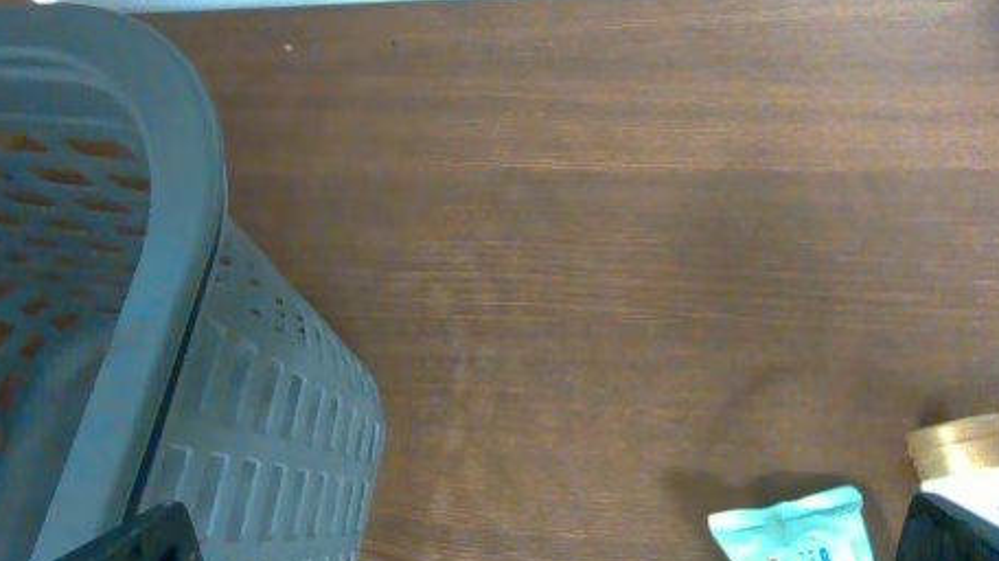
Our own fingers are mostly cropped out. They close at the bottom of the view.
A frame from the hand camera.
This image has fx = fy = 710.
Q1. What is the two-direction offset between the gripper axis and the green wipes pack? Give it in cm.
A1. 12 centimetres to the right and 21 centimetres down, roughly.

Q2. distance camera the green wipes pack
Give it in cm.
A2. The depth is 36 centimetres.

